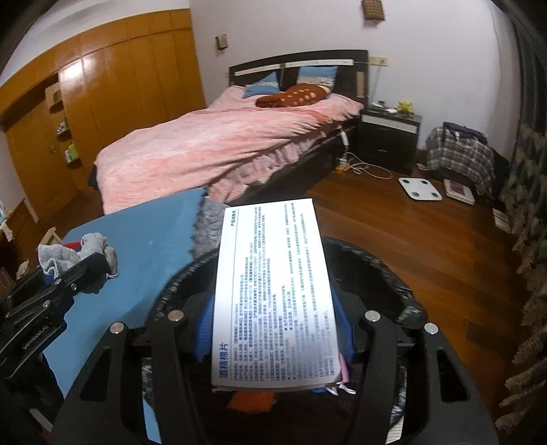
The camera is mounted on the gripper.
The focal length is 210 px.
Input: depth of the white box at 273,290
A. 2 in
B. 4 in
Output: B
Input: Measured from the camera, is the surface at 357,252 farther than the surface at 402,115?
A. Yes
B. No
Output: B
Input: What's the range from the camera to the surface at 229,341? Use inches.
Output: 3 in.
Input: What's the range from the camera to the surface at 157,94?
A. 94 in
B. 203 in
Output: A
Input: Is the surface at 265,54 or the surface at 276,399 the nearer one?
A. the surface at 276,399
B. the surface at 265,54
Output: A
